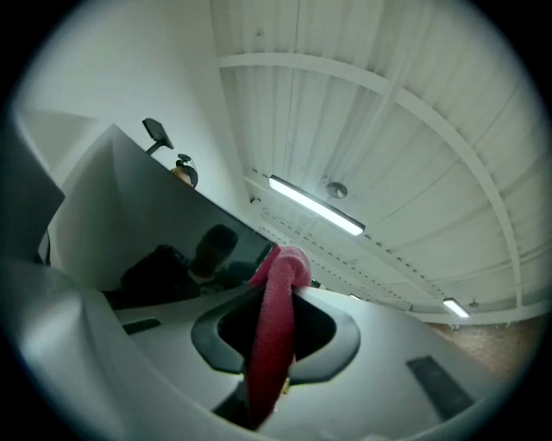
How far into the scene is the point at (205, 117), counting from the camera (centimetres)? Roughly 98.9 cm from the viewpoint.
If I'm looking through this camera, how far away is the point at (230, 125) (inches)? 51.2 in, roughly.
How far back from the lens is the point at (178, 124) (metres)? About 0.822 m from the camera.
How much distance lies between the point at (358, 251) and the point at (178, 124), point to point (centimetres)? 322.4 cm or so.
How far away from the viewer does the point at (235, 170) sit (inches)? It's 75.1 in away.
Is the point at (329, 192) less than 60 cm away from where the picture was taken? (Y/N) N
